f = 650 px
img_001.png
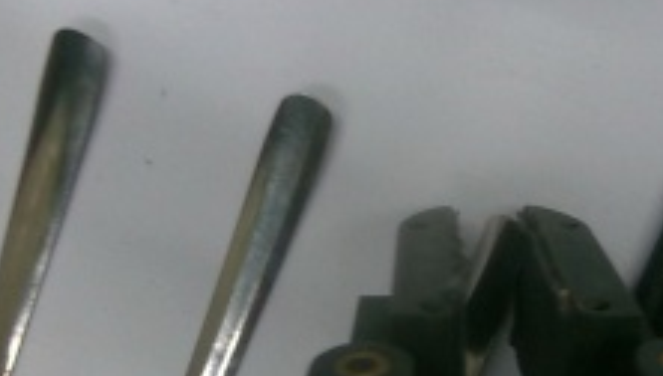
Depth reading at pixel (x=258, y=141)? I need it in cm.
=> 11.5 cm.
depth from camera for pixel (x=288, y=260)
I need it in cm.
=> 11.5 cm.
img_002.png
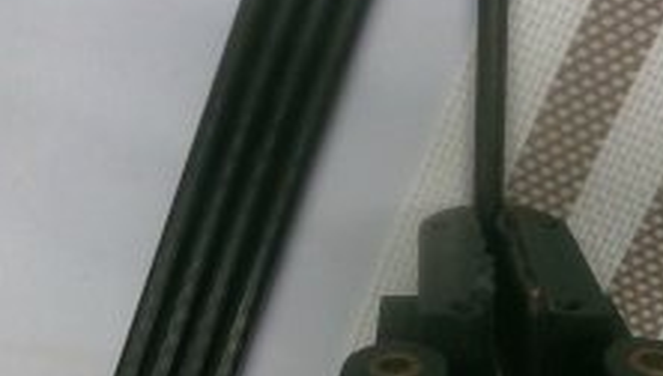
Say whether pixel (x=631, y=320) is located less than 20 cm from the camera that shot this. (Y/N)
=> Y.
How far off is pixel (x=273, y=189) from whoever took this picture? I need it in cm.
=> 11.0 cm.
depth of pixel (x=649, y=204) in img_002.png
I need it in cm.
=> 9.8 cm.
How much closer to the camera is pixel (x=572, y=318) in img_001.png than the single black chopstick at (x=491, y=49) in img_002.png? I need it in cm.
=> 3.1 cm.
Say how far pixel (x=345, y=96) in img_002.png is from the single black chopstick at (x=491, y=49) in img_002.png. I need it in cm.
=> 2.5 cm.
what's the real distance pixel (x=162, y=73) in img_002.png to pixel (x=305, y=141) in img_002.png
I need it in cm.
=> 2.7 cm.
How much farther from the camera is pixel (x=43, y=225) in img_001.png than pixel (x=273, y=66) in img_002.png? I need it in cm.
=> 2.0 cm.
